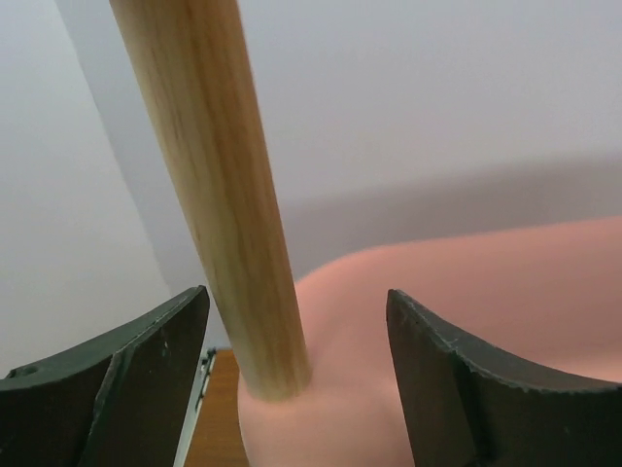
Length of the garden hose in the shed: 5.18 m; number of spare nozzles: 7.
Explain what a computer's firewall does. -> A firewall monitors network traffic and blocks or allows it according to security rules.
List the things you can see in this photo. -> There is a round wooden pole, a smooth pink object, two black gripper fingers, a pale wall and a patch of brown surface.
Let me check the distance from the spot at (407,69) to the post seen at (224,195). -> They're about 25 cm apart.
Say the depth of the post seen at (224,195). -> Looks like 10 cm.
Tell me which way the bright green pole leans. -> The pole is light wood-coloured, not green; its top leans left.
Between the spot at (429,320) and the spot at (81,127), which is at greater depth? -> The spot at (81,127) is the farther one.
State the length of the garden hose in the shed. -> The garden hose in the shed is 5.18 m long.
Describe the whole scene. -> A light wooden pole slants down from the top of the view and ends in front of a smooth pink object with a rounded corner. Two black gripper fingers reach in from the bottom, one on each side of the pole's lower end. A plain pale wall fills the background, with a bit of brown surface at the lower left.
